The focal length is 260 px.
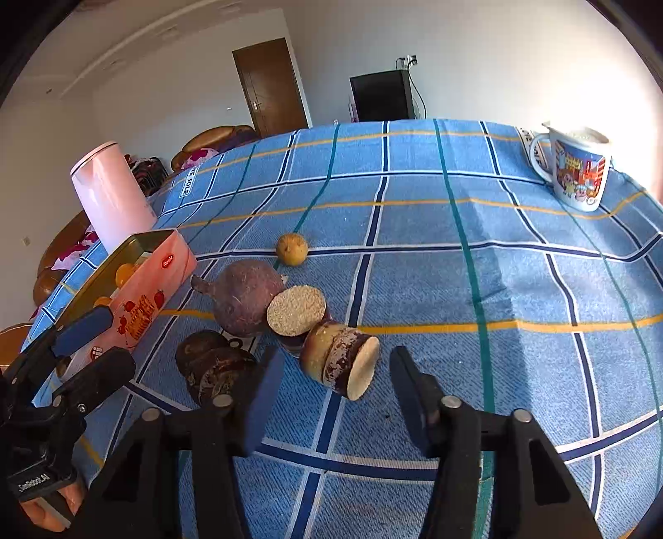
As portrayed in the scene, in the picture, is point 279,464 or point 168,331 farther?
point 168,331

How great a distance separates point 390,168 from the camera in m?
0.30

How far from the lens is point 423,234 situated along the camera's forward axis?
0.20m

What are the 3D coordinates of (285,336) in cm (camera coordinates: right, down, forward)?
(-2.5, 2.5, 12.5)

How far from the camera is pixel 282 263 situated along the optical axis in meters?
0.21

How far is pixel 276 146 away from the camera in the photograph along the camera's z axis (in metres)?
0.38

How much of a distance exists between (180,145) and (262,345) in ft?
14.42

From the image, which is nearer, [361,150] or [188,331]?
[188,331]

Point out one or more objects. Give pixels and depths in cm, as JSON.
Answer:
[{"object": "small yellow fruit", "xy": [292, 248], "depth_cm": 19.7}, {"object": "cut stub", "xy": [342, 365], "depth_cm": 10.5}]

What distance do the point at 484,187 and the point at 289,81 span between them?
14.592 ft

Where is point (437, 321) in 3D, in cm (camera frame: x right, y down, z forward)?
(6.0, 2.1, 13.9)

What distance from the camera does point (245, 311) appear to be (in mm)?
136

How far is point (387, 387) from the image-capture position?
0.12 meters

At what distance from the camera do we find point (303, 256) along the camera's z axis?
202 mm

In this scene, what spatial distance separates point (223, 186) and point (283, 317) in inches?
14.06

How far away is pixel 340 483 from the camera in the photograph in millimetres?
90

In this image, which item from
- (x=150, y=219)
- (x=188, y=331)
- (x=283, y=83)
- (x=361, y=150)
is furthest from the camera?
(x=283, y=83)

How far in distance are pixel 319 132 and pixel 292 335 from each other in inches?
14.14
